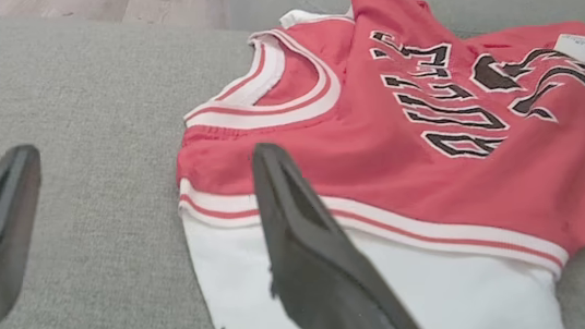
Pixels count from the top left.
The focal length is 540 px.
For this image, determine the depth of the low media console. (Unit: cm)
not in frame

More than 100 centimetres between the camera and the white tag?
no

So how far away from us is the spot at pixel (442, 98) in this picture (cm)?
36.7

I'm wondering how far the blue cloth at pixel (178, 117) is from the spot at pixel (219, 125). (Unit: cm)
blue cloth not visible

